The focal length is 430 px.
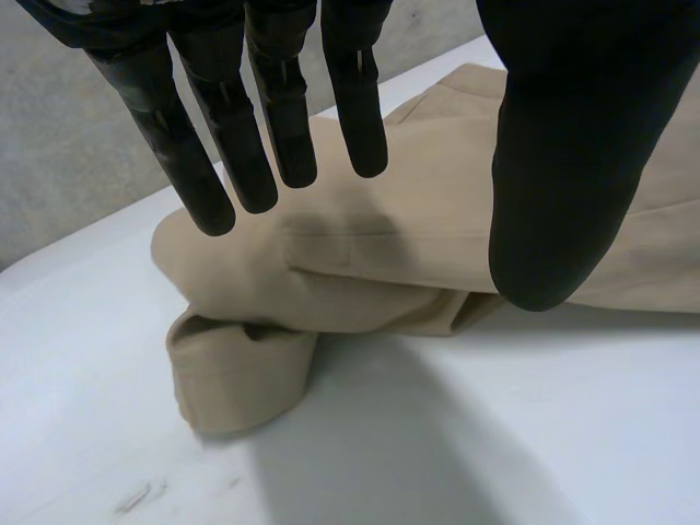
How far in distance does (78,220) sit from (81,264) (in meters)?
0.156

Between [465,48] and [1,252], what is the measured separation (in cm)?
81.6

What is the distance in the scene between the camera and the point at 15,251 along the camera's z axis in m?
0.651

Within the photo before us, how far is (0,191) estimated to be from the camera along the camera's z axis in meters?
0.613

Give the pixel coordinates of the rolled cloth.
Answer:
[373, 257]

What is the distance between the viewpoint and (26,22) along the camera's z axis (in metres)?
0.548

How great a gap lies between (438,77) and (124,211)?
0.529 m

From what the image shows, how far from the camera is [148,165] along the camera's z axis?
2.193 ft

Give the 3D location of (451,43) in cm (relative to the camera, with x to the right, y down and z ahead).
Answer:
(17.9, -40.0, 76.5)

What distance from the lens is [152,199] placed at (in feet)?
2.164

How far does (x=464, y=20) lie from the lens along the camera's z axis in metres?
0.756

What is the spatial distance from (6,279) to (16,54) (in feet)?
0.993

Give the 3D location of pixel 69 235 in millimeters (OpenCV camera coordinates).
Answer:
(-438, -47, 662)

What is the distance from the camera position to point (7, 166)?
1.980ft

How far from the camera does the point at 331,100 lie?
730 millimetres
